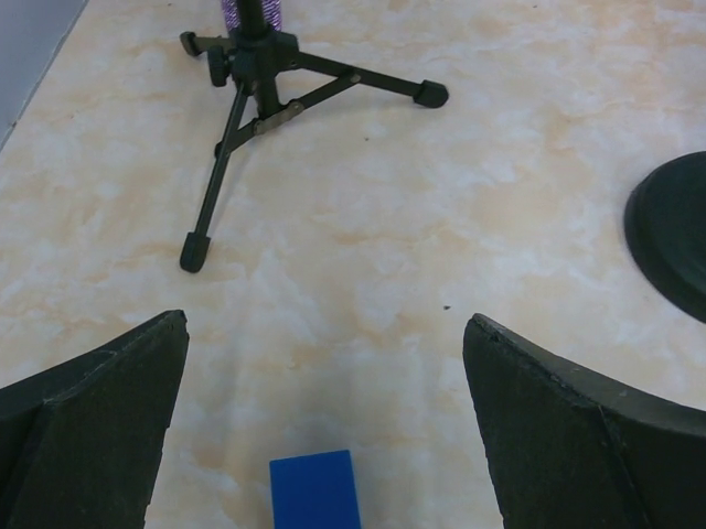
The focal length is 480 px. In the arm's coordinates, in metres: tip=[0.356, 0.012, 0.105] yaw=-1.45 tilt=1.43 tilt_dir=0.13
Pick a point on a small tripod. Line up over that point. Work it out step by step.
Small tripod: pixel (258, 54)
Going straight down, the gripper lands at: (332, 405)
Gap right in the picture ~ -0.034 m
Gap up in the picture ~ 0.163 m
Picture right, in the arm's axes = (cos(yaw), sin(yaw)) = (cos(-1.45), sin(-1.45)) = (0.121, -0.993)
Picture up, in the arm's axes = (-sin(yaw), cos(yaw)) = (0.993, 0.121)
Move = gap right * picture right + gap up * picture up = -0.034 * (0.121, -0.993) + 0.163 * (0.993, 0.121) = (0.158, 0.053) m
Goal = tip + move = (0.356, 0.012) + (0.158, 0.053) = (0.514, 0.065) m
Distance to move = sqrt(0.158**2 + 0.053**2) = 0.167 m
Lined up before the move (within 0.02 m)? 0.167 >= 0.02, so no
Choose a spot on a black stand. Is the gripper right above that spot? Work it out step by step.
Black stand: pixel (703, 206)
Going straight down, the gripper lands at: (332, 405)
Gap right in the picture ~ 0.192 m
Gap up in the picture ~ 0.091 m
Picture right, in the arm's axes = (cos(yaw), sin(yaw)) = (cos(-1.45), sin(-1.45)) = (0.121, -0.993)
Picture up, in the arm's axes = (-sin(yaw), cos(yaw)) = (0.993, 0.121)
Move = gap right * picture right + gap up * picture up = 0.192 * (0.121, -0.993) + 0.091 * (0.993, 0.121) = (0.114, -0.180) m
Goal = tip + move = (0.356, 0.012) + (0.114, -0.180) = (0.470, -0.168) m
Distance to move = sqrt(0.114**2 + (-0.180)**2) = 0.213 m
Lined up (within 0.02 m)? 0.213 >= 0.02, so no
